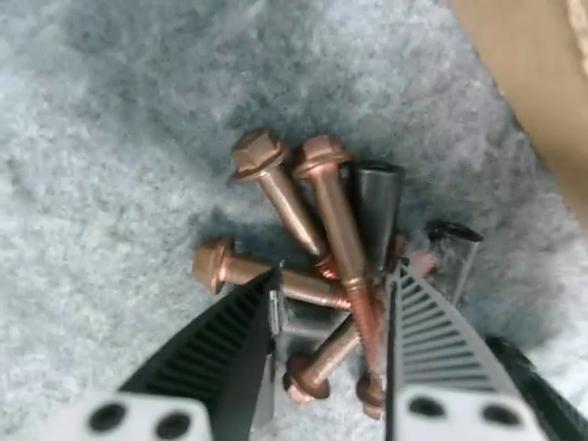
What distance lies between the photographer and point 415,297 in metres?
0.106

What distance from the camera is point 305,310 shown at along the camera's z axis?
5.64 inches

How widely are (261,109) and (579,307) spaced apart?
149 millimetres

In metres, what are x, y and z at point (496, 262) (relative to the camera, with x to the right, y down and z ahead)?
(0.076, 0.016, 0.156)

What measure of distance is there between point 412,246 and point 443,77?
0.057 meters

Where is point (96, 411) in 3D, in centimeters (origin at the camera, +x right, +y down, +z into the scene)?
(-3.6, 3.5, 7.6)

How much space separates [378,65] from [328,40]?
17mm

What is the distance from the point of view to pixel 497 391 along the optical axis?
0.076 metres

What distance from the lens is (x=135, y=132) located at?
0.124m

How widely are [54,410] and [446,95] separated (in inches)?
6.93

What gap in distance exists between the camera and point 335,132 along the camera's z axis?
132mm

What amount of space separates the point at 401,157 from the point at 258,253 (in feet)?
0.190

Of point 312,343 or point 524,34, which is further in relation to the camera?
point 312,343

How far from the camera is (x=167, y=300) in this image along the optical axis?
0.143m

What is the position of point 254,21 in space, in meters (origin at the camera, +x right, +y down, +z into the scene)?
(-0.011, -0.056, 0.118)

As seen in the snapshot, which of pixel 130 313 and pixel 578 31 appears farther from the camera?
pixel 130 313

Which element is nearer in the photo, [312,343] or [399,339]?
[399,339]

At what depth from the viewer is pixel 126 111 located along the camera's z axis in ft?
0.398

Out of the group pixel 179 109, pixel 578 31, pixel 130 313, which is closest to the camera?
pixel 578 31

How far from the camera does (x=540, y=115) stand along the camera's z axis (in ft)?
0.412

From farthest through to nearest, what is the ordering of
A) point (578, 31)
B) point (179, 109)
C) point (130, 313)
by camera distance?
point (130, 313) → point (179, 109) → point (578, 31)

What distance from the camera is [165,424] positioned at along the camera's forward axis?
74 mm

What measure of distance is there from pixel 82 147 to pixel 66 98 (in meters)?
0.014
